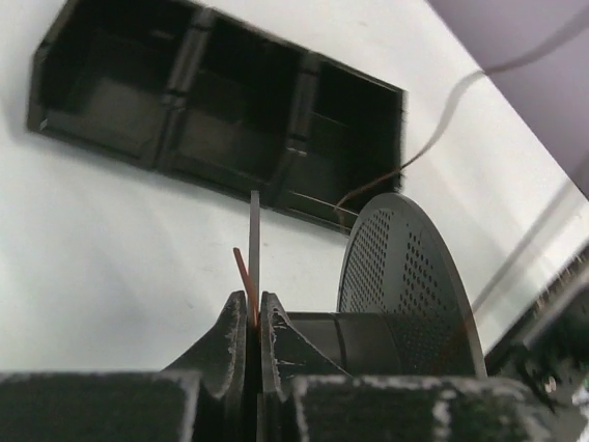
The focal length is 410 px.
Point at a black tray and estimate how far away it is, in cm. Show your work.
Location: (172, 87)
Opposite edges: (41, 43), (400, 163)
Apparent span = sqrt((400 - 41)^2 + (163 - 43)^2) = 379 px
Physical span: about 35.8 cm
Distance from the camera = focal length * physical span / apparent span = 410 * 35.8 / 379 = 38.7 cm
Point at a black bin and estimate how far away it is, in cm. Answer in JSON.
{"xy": [108, 56], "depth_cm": 45.2}
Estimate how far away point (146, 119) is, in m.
0.44
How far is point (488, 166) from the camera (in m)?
0.60
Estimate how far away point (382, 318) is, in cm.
18.2
